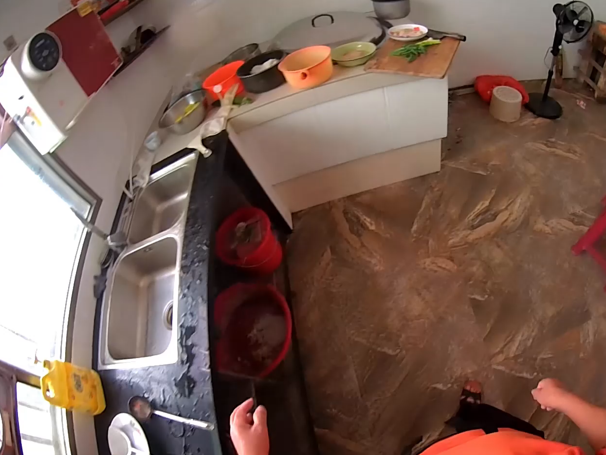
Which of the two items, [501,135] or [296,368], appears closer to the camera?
[296,368]

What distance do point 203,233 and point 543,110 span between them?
2555 mm

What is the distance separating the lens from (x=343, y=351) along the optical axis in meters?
1.304

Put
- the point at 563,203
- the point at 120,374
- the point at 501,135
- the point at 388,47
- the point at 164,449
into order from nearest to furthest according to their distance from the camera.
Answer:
1. the point at 164,449
2. the point at 120,374
3. the point at 388,47
4. the point at 563,203
5. the point at 501,135

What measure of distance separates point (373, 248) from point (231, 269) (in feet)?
2.360

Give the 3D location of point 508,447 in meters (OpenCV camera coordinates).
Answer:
(0.177, 0.206, 0.171)

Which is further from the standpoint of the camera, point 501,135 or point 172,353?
point 501,135

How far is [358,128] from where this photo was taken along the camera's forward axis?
1.350 metres

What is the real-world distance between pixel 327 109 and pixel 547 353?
1.502 metres

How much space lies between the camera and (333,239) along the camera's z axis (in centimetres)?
163.6

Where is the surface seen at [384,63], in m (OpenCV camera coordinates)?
(0.294, -0.668, 1.054)

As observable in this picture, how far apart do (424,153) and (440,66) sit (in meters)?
0.682

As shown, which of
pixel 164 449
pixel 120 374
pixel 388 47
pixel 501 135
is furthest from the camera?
pixel 501 135

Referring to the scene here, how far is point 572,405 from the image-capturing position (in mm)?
283

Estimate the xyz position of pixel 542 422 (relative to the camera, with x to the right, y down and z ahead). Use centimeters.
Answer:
(100.5, 87.7, 79.3)

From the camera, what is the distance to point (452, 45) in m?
0.991

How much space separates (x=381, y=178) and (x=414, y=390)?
1142mm

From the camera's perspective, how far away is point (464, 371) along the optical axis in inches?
41.25

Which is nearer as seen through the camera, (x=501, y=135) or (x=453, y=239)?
(x=453, y=239)

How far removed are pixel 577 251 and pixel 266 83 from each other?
172.5 cm

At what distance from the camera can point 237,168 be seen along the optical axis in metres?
1.266

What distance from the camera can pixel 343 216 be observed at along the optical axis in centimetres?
169.3

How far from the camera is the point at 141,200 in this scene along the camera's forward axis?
1.158 m
